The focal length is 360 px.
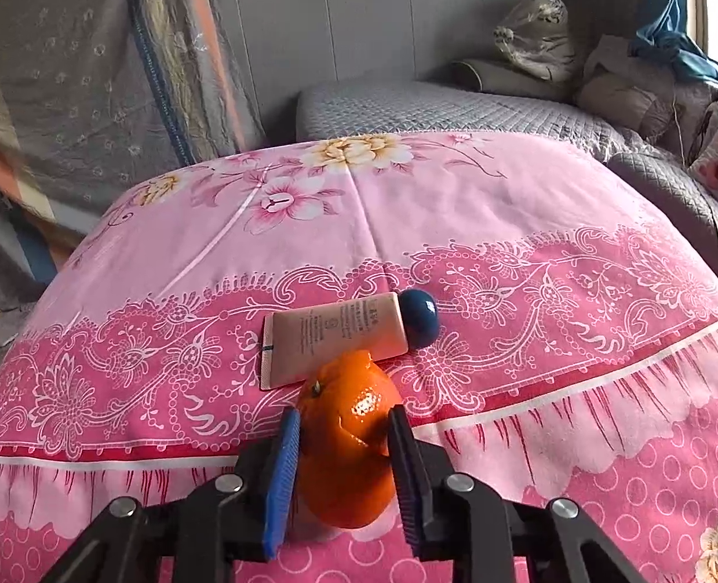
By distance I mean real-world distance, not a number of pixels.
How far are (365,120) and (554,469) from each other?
3.162 ft

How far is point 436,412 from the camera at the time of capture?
162 millimetres

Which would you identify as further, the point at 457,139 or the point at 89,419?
the point at 457,139

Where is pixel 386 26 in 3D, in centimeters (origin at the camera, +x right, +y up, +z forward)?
(14.4, 129.0, 137.5)

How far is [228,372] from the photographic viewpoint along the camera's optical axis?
0.190 metres

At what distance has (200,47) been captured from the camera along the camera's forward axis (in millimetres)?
895

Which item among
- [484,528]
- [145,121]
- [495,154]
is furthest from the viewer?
[145,121]

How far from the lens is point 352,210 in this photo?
303 millimetres

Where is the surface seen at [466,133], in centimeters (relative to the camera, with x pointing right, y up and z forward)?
(14.9, 22.1, 44.3)

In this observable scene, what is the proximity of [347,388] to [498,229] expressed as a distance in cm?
21.1

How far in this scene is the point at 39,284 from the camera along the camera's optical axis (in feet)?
3.833

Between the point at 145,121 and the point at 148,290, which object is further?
the point at 145,121

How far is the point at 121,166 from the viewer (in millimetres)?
1055

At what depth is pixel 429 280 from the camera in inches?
8.99

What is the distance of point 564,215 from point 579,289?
0.095 m

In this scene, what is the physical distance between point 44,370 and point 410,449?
28.2 centimetres

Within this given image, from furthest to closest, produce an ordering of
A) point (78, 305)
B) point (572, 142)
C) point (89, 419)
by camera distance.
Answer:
point (572, 142) → point (78, 305) → point (89, 419)

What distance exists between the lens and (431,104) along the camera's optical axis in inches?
44.11

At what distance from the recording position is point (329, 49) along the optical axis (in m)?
1.410

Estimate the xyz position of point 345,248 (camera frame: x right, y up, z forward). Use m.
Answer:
(-0.010, 0.032, 0.261)

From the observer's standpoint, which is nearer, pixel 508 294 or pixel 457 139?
pixel 508 294

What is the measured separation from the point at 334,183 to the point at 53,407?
1.037 ft

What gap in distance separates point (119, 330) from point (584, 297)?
33.1cm
